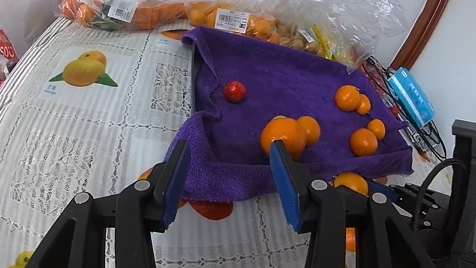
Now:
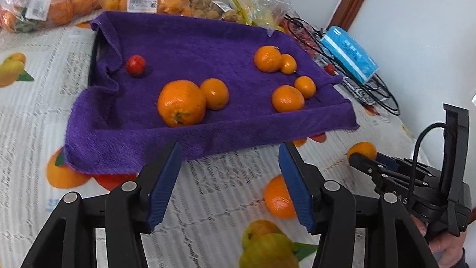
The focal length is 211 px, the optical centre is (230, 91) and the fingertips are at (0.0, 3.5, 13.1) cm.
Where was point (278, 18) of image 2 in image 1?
[361, 59]
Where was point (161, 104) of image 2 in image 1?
[265, 139]
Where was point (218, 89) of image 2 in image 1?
[313, 128]
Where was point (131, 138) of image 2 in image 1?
[245, 174]
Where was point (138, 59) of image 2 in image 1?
[238, 85]
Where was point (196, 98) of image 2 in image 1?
[299, 137]
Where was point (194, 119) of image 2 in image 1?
[295, 157]
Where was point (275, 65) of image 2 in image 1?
[353, 105]
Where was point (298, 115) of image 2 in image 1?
[372, 159]
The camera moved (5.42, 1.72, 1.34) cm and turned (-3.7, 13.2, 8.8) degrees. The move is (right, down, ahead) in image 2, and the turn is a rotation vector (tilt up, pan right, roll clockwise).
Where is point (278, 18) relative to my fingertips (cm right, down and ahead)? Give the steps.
Same point in image 1: (361, 59)
Lens distortion: too large to triangulate
Depth ≈ 32.1 cm
Right of the camera ≈ 7.9 cm
Down from the camera ≈ -11.8 cm
Offset = (right, down, depth) - fingertips = (7.9, -11.8, 32.1) - (0.0, 3.5, 13.1) = (7.9, -15.3, 19.0) cm
Would the fingertips close on that exact spot? no
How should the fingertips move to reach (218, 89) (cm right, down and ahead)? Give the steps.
Same point in image 1: (313, 128)
Lens distortion: too large to triangulate
Depth ≈ 21.7 cm
Right of the camera = (x - centre x) × depth / focal length = (218 - 230) × 21.7 / 211 = -1.2 cm
Down from the camera = (y - centre y) × depth / focal length = (89 - 91) × 21.7 / 211 = -0.2 cm
Offset = (right, down, depth) - fingertips = (-1.2, -0.2, 21.7) - (0.0, 3.5, 13.1) = (-1.2, -3.7, 8.6) cm
Would the fingertips close on that exact spot? no
